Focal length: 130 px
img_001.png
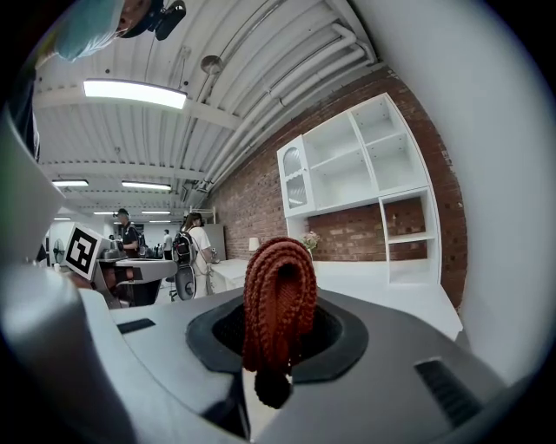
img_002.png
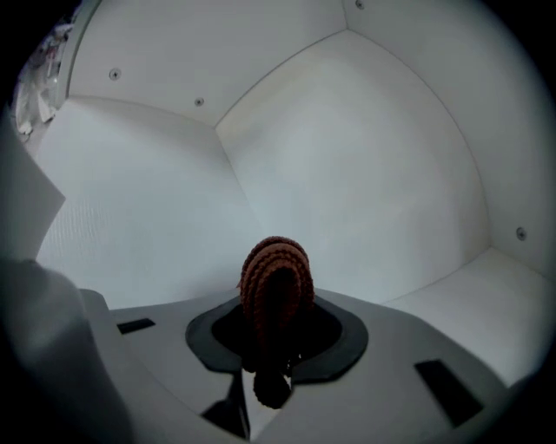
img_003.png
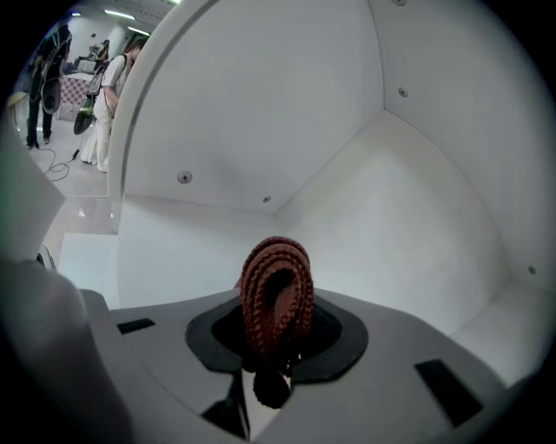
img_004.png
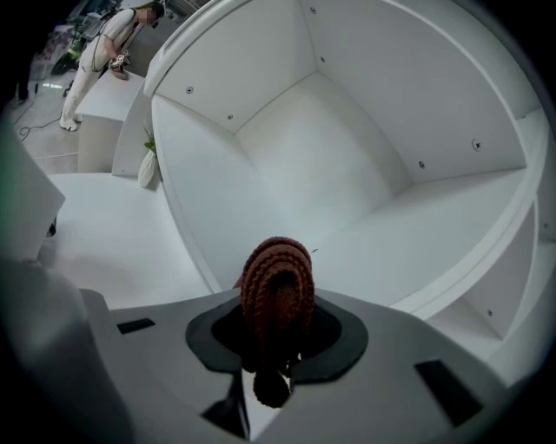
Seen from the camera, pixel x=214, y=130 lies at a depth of 239 millimetres.
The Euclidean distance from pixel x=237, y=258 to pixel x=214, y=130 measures 279 millimetres.
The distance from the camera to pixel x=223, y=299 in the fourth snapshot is 76 millimetres.
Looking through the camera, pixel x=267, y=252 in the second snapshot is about 70 millimetres away.
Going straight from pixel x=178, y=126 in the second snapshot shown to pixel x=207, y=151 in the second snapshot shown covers 57 millimetres.
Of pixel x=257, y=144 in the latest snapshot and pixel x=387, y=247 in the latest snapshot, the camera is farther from pixel x=257, y=144 in the latest snapshot.
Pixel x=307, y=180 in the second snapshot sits 151 millimetres from the camera.
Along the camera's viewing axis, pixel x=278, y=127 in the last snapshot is 289 millimetres out.
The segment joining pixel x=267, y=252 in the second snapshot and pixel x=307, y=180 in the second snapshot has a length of 112 millimetres.
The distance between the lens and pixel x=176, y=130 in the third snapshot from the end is 128 millimetres.
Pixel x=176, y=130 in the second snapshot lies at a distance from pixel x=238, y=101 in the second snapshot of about 110 millimetres.
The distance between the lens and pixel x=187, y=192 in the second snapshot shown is 120 millimetres.
